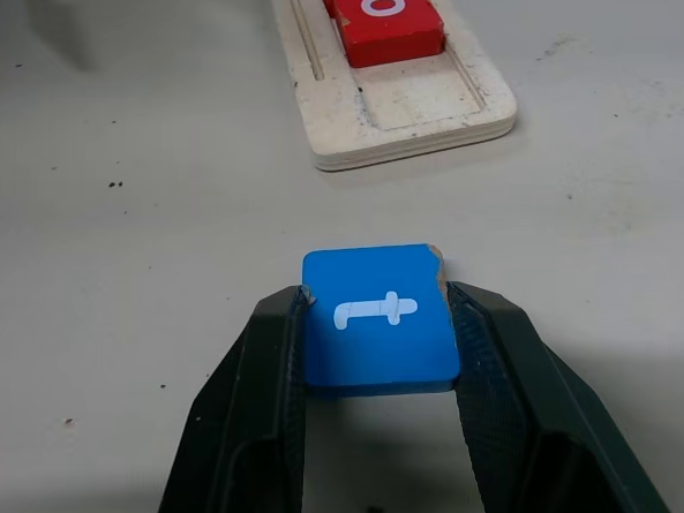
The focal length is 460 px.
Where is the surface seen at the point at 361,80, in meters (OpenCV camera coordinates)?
(0.006, -0.056, 0.144)

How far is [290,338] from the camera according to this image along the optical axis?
7.4 centimetres

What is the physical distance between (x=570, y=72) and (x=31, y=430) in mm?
173

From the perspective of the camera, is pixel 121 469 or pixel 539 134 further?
pixel 539 134

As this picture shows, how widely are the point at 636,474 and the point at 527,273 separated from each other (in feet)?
0.18

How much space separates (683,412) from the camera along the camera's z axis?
8.9cm

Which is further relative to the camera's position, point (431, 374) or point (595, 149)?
point (595, 149)

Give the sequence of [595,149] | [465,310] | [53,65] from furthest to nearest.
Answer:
[53,65] → [595,149] → [465,310]

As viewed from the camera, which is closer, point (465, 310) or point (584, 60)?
point (465, 310)

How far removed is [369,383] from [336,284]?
23 mm

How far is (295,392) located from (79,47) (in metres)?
0.17

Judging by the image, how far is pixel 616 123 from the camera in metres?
0.13

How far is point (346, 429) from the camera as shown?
3.65 inches

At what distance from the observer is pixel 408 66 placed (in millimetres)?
146

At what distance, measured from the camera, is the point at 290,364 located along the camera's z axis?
6.9 centimetres

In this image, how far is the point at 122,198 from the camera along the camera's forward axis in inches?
4.98

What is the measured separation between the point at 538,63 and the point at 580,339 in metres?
0.09

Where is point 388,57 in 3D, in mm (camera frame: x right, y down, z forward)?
(15, -64, 145)

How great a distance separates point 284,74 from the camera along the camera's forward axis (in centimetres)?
15.2

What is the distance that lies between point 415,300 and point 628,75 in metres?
0.11

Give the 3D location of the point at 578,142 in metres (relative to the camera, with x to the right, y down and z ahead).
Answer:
(0.066, -0.032, 0.127)

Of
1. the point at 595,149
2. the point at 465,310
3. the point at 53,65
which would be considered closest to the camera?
the point at 465,310

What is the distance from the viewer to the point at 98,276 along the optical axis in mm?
112
